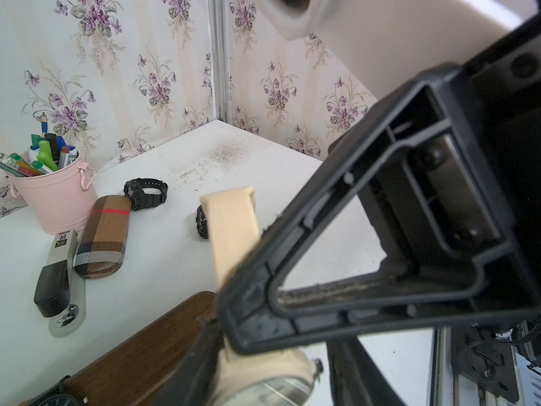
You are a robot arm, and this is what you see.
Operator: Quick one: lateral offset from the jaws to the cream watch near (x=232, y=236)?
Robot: 1.3 cm to the left, roughly.
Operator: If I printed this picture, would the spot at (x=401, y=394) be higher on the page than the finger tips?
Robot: No.
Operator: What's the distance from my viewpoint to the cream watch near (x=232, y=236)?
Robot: Depth: 7.0 cm.
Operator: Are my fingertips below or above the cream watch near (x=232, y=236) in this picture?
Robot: The fingertips appear below the cream watch near (x=232, y=236) in the picture.
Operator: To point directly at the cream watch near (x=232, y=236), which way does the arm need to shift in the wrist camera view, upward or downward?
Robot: Direction: up.
